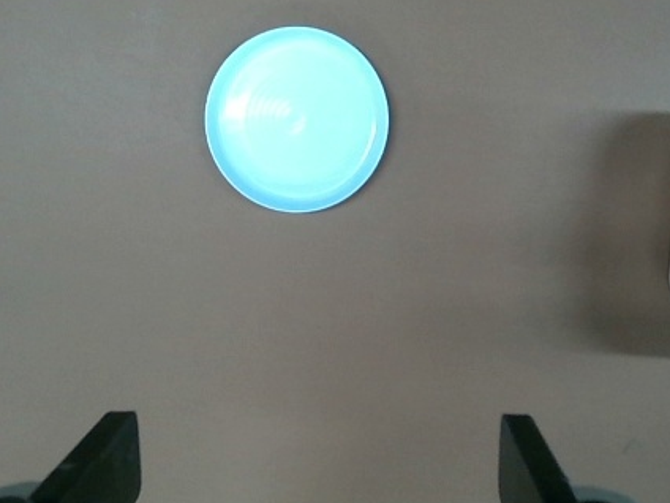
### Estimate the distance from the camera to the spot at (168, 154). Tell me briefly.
Somewhere near 641 mm.

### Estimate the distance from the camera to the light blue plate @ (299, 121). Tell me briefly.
Somewhere near 621 mm.

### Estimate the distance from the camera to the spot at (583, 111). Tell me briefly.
Somewhere near 613 mm.

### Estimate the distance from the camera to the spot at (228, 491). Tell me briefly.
Somewhere near 697 mm.

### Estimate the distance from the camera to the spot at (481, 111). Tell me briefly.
Somewhere near 618 mm.

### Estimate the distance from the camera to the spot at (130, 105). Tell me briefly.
Somewhere near 635 mm.

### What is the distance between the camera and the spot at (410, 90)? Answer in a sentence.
It's about 618 mm away.

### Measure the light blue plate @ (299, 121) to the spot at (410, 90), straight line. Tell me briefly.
About 117 mm.

